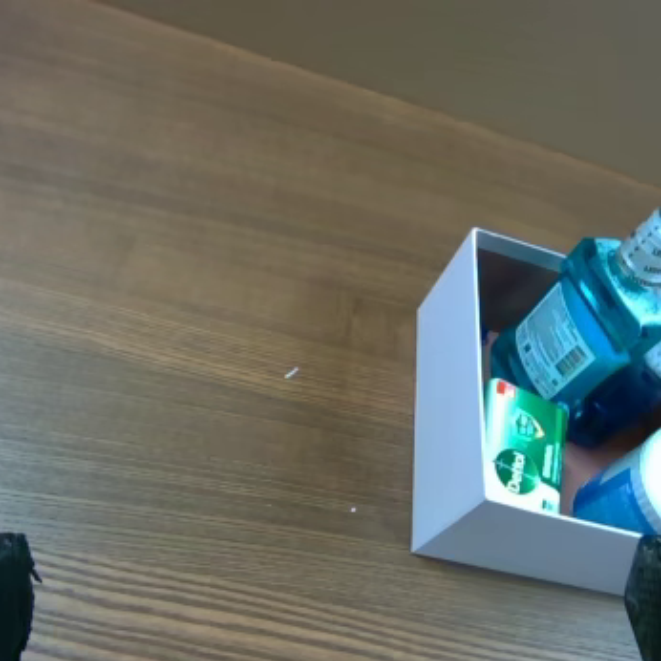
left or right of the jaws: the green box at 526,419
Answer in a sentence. Aligning the TCP with the green box requires a shift to the right.
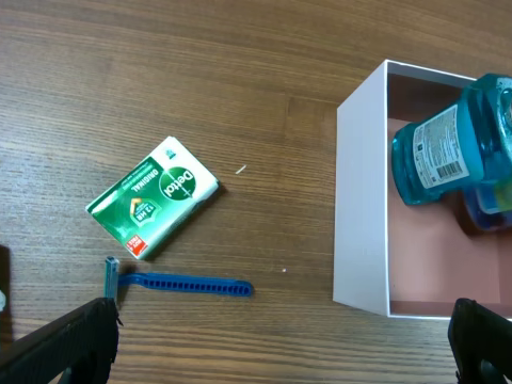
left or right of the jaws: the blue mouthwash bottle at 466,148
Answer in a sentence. Aligning the TCP with the blue mouthwash bottle at 466,148 requires a shift to the right.
